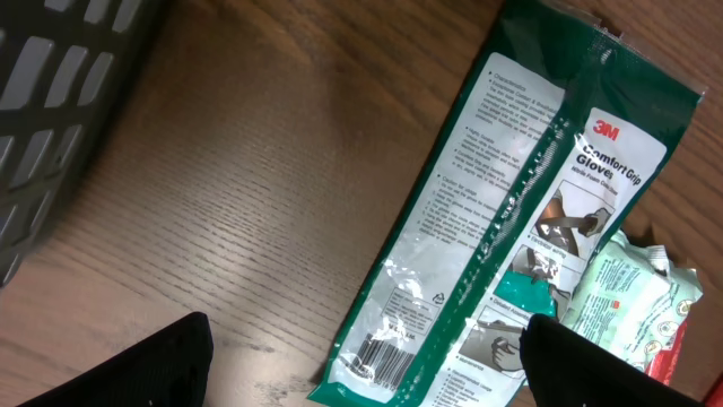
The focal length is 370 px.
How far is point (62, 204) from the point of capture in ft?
0.705

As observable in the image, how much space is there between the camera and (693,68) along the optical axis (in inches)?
9.44

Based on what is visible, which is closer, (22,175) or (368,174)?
(22,175)

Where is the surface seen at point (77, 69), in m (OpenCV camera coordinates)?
(-0.116, -0.054, 0.146)

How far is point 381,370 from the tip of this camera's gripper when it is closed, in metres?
0.177

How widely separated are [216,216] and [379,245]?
0.107 m

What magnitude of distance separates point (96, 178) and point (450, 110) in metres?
0.221

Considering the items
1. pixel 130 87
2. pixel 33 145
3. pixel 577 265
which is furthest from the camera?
pixel 577 265

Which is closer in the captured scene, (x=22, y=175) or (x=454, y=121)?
(x=22, y=175)

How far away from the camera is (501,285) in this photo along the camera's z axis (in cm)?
24.1

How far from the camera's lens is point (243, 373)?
0.259 metres

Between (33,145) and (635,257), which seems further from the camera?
(635,257)

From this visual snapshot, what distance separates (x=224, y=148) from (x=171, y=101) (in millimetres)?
40

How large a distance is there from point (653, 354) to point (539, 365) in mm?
250

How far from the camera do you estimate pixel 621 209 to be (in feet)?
0.764

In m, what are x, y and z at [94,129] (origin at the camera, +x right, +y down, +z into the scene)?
(-0.146, -0.040, 0.196)

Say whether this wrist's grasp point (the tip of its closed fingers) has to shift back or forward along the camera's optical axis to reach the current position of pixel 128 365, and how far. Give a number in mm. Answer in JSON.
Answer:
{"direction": "back", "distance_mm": 30}

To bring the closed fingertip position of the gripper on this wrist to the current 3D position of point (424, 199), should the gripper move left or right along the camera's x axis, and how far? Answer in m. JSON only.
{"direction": "right", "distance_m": 0.039}

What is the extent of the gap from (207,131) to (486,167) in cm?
17.2

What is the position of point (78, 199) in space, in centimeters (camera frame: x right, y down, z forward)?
(-17.5, -0.3, 22.2)

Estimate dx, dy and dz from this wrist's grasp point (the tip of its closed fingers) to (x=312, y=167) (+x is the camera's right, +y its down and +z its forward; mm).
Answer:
(-32, -56, 135)

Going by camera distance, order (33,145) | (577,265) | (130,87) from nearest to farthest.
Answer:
(33,145), (130,87), (577,265)

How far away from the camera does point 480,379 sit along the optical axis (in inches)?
9.97

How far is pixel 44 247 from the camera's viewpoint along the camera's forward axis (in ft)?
0.744

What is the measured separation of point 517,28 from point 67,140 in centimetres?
24.7

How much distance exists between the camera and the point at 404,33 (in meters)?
0.218

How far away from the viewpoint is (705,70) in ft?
0.790
